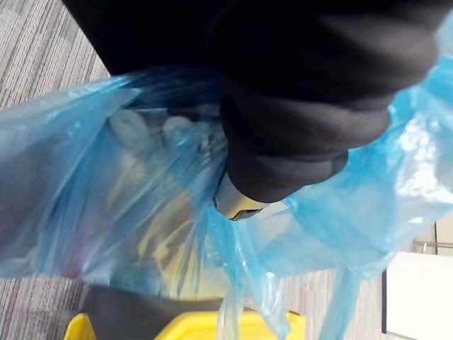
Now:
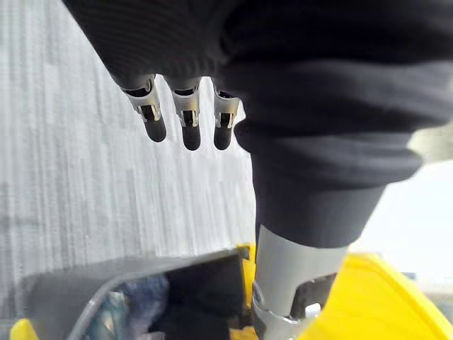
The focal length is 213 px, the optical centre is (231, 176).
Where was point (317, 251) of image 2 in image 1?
moved
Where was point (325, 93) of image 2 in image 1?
on the gripper
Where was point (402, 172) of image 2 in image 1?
moved
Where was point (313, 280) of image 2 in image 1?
moved
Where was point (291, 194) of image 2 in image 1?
on the gripper
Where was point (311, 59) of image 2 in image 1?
on the gripper
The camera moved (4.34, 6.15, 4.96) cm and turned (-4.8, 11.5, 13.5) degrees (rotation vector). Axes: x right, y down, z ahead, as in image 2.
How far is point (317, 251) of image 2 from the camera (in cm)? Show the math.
In image 1: it moved, so can't triangulate
Estimated depth: about 5.4 cm
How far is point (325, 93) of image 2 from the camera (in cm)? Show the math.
In image 1: it moves with the camera, so can't triangulate
Estimated depth: about 4.2 cm
